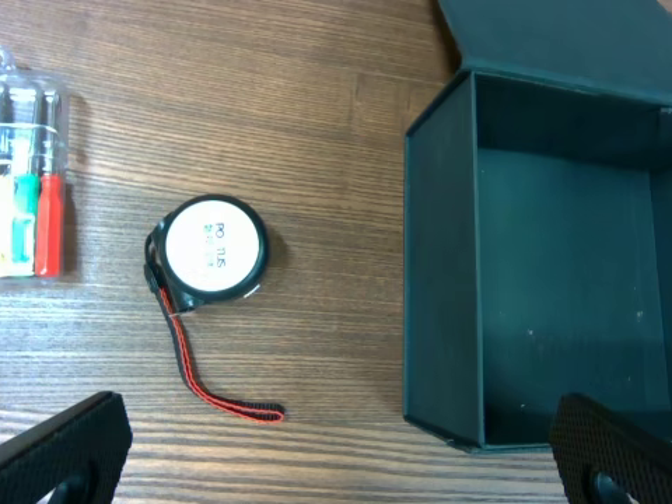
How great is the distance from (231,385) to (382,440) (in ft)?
0.301

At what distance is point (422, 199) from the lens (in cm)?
26.5

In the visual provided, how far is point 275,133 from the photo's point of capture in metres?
0.277

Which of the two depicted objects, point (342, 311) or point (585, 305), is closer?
point (342, 311)

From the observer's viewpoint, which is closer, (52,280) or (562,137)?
(52,280)

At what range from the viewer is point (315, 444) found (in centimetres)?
25.2

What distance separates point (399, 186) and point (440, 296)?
85mm

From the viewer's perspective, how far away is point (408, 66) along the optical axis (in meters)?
0.306

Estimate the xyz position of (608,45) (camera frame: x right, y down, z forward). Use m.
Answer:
(0.164, -0.124, 0.269)

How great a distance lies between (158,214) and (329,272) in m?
0.101

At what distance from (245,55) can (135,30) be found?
0.212ft

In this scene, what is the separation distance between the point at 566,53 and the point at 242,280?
215mm

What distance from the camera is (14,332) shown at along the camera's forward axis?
0.228m

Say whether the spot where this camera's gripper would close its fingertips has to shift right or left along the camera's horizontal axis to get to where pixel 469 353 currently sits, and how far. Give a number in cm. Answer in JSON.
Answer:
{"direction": "right", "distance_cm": 6.0}

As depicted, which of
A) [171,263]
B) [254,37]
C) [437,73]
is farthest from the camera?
[437,73]

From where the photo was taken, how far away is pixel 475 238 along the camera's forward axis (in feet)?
0.679

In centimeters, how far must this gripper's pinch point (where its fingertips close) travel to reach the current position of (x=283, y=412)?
16.7

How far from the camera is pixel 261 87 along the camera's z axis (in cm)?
28.0

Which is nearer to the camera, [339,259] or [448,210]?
[448,210]

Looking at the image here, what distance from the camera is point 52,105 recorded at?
9.61 inches

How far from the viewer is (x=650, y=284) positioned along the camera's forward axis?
12.56 inches

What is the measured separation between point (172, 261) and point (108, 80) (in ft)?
0.401

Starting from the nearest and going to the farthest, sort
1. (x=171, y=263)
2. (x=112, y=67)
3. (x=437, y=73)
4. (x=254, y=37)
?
(x=171, y=263), (x=112, y=67), (x=254, y=37), (x=437, y=73)

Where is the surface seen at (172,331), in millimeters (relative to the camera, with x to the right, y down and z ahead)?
(-86, 42, 243)

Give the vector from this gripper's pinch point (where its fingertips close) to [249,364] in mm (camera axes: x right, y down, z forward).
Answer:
(-48, 28, 156)

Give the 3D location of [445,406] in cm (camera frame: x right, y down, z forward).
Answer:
(5.4, 7.6, 22.1)

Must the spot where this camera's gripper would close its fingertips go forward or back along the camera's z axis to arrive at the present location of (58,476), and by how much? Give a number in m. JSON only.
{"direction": "back", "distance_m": 0.022}
